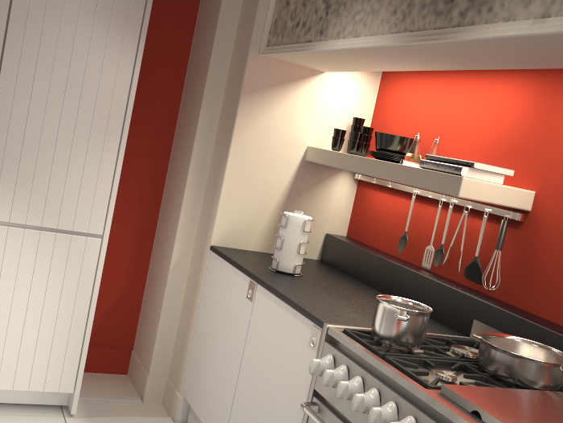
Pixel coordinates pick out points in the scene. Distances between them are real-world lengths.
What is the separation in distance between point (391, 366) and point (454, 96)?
168cm

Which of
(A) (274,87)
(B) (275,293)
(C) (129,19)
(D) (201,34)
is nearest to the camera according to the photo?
(B) (275,293)

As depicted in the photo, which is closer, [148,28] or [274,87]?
[274,87]

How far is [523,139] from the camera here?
10.0 ft

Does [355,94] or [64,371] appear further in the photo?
[355,94]

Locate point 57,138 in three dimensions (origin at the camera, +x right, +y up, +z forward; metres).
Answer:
(-1.10, 0.36, 3.43)

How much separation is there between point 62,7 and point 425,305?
7.10 feet

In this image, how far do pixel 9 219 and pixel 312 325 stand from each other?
5.32ft

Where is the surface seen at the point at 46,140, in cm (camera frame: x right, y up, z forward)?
(-115, 35, 341)

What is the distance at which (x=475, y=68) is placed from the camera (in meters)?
2.82

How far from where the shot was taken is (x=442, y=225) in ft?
11.3

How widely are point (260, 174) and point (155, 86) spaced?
3.08 ft

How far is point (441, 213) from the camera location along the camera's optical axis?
3477 mm

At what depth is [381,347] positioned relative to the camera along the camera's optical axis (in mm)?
2576

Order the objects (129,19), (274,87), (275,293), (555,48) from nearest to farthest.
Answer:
1. (555,48)
2. (275,293)
3. (129,19)
4. (274,87)

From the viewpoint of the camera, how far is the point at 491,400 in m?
2.08

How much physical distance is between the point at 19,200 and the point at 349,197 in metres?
1.85

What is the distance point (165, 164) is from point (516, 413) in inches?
115

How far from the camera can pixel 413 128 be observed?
3.79 metres

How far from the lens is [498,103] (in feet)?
10.6

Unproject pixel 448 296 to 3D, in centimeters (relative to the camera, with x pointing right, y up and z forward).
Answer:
(72, -37, 313)

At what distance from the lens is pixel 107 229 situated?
3.62 m

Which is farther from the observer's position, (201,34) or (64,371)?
(201,34)
